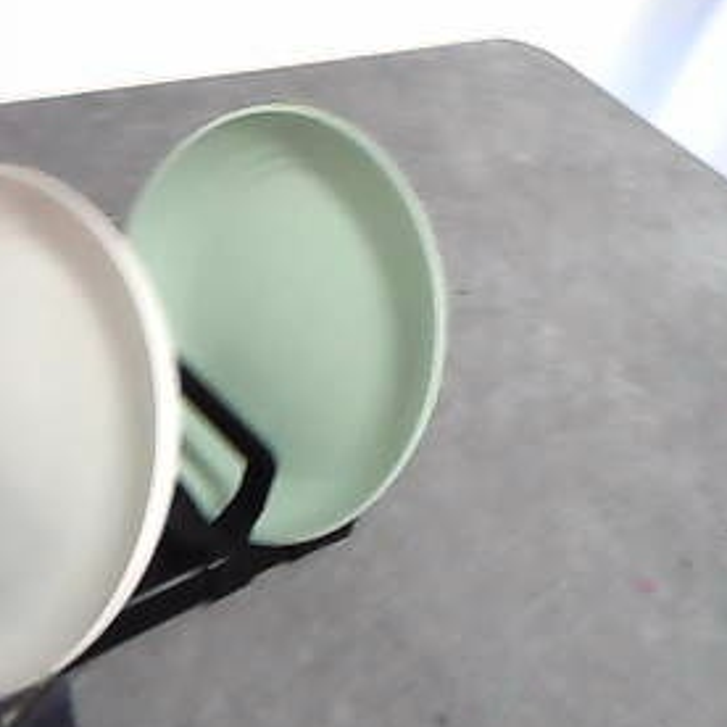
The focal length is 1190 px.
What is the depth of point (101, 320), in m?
0.463
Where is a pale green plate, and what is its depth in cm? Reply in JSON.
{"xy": [283, 235], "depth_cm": 57.5}
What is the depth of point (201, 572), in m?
0.556
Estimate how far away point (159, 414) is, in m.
0.430
